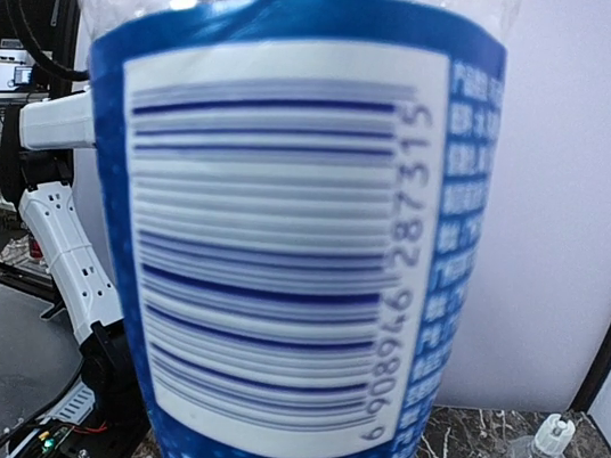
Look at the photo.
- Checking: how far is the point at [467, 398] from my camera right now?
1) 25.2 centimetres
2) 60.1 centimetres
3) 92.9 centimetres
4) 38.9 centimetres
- 2
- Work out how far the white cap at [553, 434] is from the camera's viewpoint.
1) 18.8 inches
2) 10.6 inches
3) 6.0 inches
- 2
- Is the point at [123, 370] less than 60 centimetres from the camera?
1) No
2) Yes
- 2
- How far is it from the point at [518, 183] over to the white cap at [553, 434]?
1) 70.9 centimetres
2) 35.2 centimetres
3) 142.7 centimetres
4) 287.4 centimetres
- 2
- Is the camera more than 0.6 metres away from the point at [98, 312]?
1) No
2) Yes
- 1
